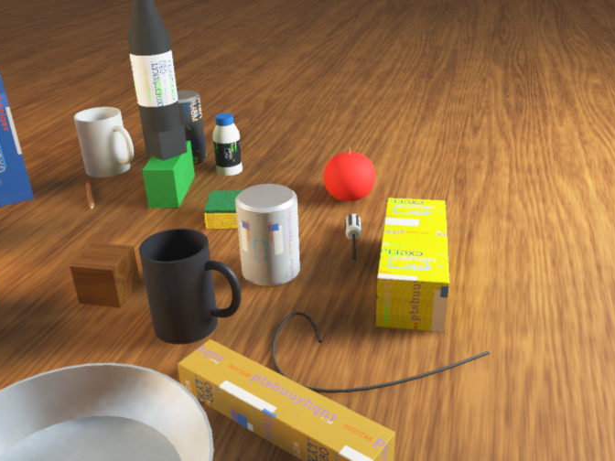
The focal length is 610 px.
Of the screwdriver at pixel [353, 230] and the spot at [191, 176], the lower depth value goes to the screwdriver at pixel [353, 230].
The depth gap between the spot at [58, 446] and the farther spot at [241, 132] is 71 cm.
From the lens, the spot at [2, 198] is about 98 cm away.
